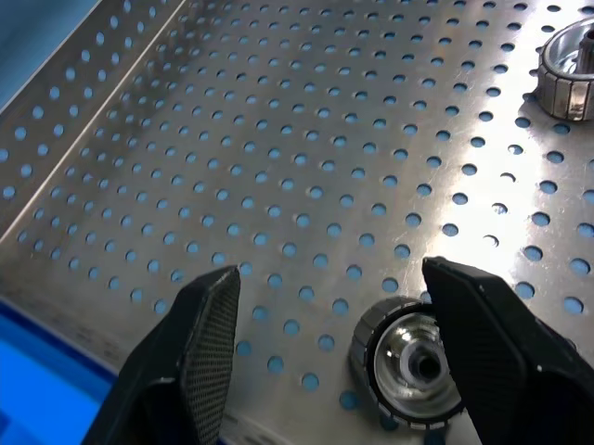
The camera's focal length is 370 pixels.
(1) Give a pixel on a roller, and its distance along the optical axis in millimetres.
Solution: (407, 361), 122 mm
